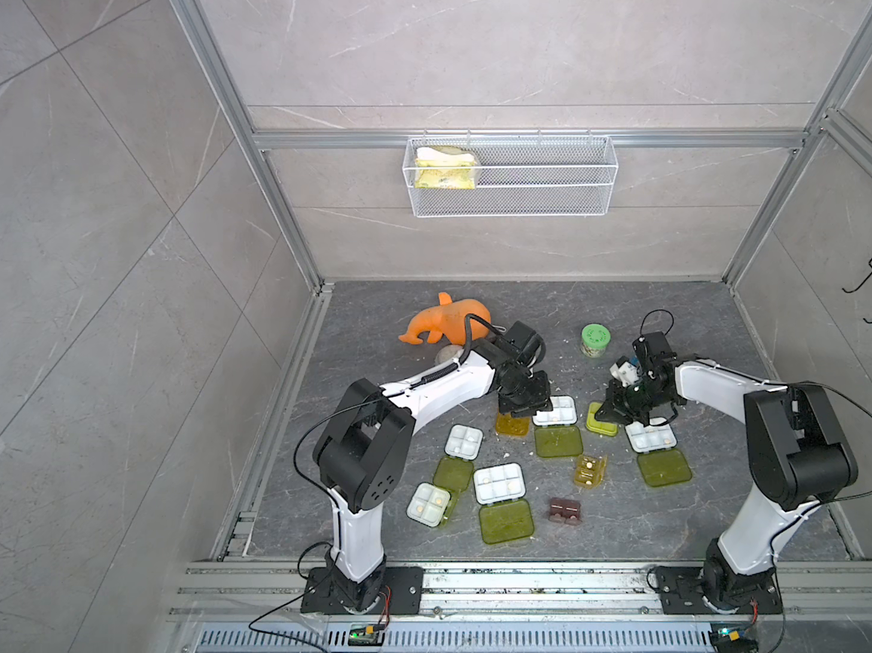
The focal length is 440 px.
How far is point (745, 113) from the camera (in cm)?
91.2
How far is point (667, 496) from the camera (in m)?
0.858
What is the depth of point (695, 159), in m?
0.993
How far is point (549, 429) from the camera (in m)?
0.941
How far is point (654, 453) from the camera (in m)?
0.911
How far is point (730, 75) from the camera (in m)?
0.855
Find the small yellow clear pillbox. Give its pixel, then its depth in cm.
(590, 468), 88.7 cm
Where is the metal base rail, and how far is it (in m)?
(601, 608), 0.745 m
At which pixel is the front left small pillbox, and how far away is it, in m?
(427, 502), 0.833 m
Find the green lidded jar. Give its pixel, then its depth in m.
(594, 339), 1.043 m
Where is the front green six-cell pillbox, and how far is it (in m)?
(506, 515), 0.835 m
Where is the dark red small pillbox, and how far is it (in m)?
(563, 509), 0.837 m
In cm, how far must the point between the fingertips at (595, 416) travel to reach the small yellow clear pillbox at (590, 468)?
11.0
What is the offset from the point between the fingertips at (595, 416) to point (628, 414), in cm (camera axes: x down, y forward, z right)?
-2.5, -9.0, 4.5
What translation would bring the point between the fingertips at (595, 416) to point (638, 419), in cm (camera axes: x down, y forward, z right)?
-1.3, -8.3, 6.7
